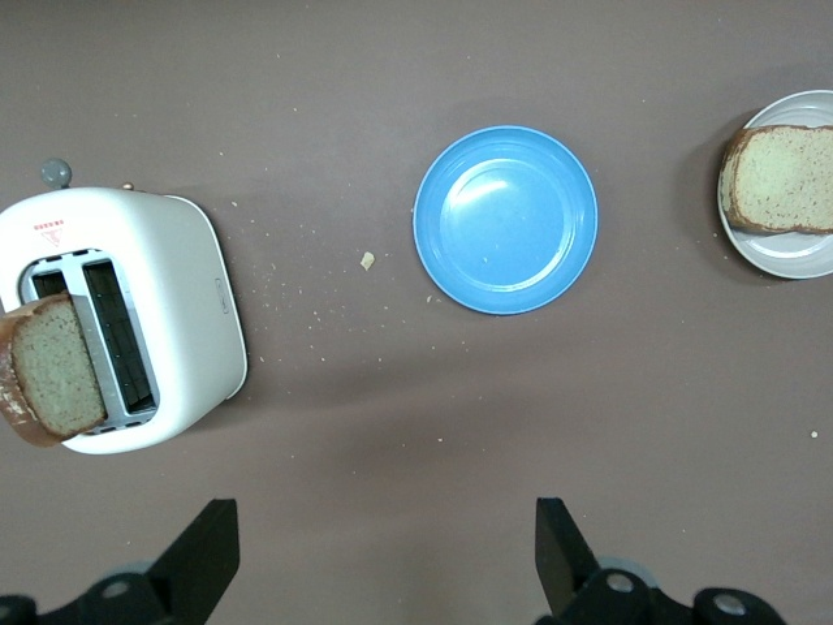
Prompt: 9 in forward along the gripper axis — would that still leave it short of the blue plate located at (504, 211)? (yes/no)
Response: Yes

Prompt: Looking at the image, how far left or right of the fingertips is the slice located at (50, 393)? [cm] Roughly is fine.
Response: 26 cm to the left

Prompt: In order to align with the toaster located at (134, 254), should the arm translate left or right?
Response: Left

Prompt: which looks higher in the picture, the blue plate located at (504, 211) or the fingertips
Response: The blue plate located at (504, 211)

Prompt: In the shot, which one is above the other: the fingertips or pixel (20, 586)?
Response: The fingertips

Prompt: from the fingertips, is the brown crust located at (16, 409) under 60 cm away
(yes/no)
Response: Yes

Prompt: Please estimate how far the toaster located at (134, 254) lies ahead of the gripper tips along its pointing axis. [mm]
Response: 246 mm

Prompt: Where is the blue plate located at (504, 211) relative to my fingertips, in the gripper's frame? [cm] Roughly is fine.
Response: 10 cm to the right, 14 cm up and 40 cm forward

